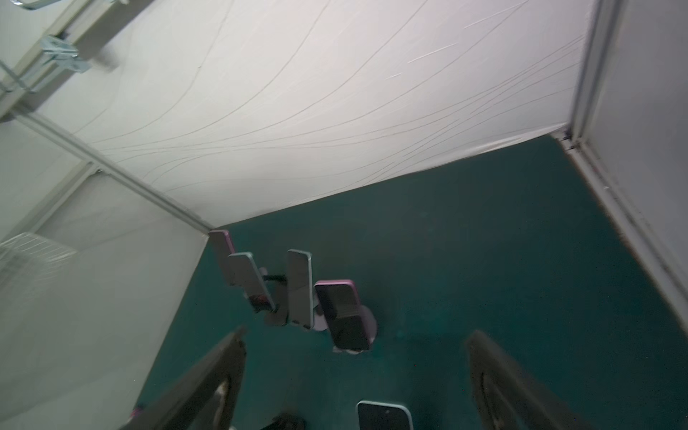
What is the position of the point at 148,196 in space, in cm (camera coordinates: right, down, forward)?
(-69.3, -3.3, 79.8)

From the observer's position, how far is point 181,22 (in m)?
0.43

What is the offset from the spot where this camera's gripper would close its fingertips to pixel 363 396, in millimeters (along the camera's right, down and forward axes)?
(12, 264, 335)

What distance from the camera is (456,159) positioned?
62.6 cm

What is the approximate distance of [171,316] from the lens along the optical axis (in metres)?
0.80

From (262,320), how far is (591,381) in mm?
629

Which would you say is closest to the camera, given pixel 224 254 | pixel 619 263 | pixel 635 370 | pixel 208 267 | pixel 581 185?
pixel 635 370

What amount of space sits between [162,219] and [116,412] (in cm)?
51.0

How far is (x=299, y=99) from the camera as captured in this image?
1.750ft

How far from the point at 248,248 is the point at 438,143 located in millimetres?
657

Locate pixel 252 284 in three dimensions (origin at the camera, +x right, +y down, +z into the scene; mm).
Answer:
(-233, 162, 541)

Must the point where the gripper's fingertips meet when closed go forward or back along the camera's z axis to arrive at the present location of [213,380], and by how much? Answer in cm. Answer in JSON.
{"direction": "back", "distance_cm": 1.9}

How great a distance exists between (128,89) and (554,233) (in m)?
0.92

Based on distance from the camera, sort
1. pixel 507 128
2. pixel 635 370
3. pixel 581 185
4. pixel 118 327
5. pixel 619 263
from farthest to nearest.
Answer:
pixel 118 327 > pixel 507 128 > pixel 581 185 > pixel 619 263 > pixel 635 370

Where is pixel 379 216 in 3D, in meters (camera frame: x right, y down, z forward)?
(0.060, 0.021, 0.635)

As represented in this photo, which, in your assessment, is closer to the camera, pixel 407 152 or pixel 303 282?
pixel 303 282

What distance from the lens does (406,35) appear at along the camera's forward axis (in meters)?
0.43

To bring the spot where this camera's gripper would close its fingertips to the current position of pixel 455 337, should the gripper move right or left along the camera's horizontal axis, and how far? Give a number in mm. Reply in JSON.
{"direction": "right", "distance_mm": 171}

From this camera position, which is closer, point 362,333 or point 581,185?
point 362,333

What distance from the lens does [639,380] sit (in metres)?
0.31

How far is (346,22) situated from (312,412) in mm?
666

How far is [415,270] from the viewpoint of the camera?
1.683 ft

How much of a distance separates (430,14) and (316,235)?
0.54 meters

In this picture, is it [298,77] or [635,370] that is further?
[298,77]

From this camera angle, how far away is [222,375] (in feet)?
0.26

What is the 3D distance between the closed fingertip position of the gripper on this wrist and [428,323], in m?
0.41

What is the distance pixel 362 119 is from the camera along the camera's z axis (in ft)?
1.84
